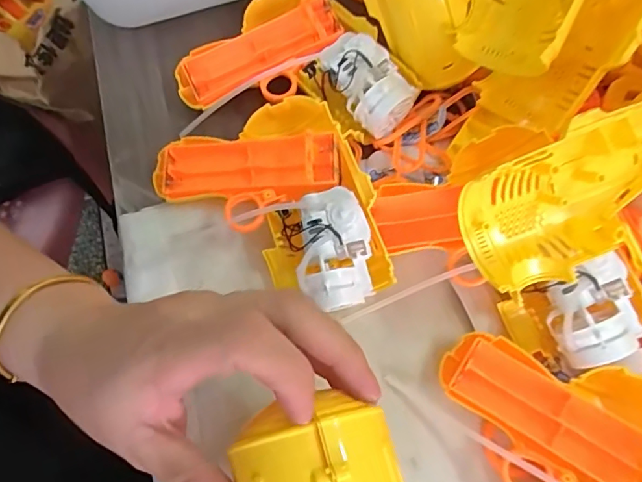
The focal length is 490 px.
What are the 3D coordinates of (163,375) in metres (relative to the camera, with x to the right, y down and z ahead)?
(-0.054, 0.046, 0.166)

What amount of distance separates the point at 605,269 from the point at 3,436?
0.340 m

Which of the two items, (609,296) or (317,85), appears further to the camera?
(317,85)

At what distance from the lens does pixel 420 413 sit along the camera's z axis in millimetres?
283

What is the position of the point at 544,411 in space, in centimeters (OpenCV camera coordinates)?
(11.6, 8.9, 27.0)

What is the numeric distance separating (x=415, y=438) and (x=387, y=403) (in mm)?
23

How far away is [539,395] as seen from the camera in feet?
0.894

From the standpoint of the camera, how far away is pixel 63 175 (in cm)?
63.6

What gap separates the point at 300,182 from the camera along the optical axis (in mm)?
294

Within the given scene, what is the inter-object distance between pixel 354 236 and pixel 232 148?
98 mm

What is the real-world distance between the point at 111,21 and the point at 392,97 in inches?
8.65

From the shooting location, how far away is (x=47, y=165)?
2.081 ft

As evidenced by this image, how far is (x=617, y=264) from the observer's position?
268 mm

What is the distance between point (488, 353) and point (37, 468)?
0.266 m

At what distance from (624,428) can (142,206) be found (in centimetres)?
29.6

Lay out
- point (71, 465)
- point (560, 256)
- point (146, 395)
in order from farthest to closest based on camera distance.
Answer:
point (71, 465) → point (560, 256) → point (146, 395)

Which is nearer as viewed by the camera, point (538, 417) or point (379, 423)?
point (379, 423)

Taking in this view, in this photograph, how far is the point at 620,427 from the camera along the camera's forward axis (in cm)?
25.8

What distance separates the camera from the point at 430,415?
28.3 centimetres

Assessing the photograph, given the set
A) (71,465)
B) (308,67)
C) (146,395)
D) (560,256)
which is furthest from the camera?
(308,67)

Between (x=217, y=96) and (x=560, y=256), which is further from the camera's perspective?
(x=217, y=96)

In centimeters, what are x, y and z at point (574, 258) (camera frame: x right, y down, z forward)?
(12.4, 0.8, 25.5)

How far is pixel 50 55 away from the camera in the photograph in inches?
21.26
